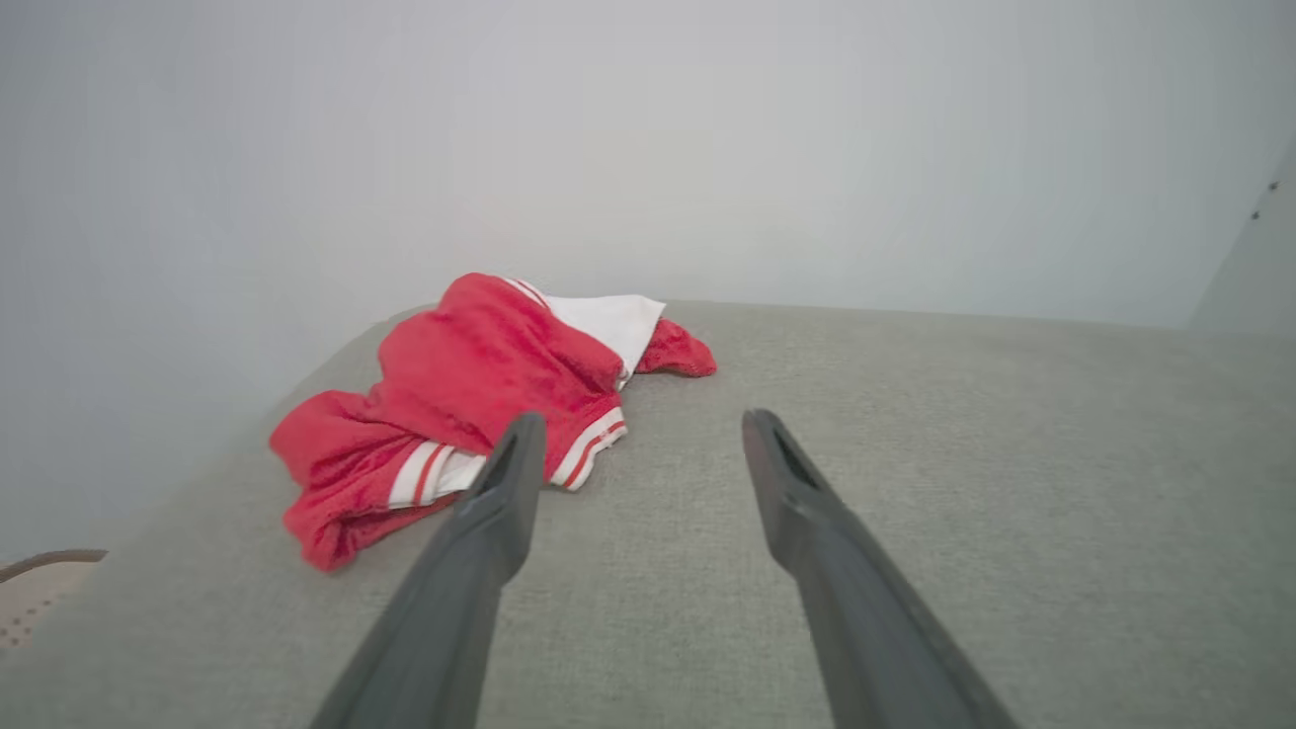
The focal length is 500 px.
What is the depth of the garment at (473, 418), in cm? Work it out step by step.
Real size ≈ 25.3 cm
Endpoints: (304, 555), (626, 295)
Apparent size = √((626 - 304)² + (555 - 295)²) = 414 px
Distance = focal length × real size / apparent size = 500 × 25.3 / 414 = 30.6 cm
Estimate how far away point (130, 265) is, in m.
0.652
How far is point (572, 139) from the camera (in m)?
0.597
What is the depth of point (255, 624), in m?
0.221
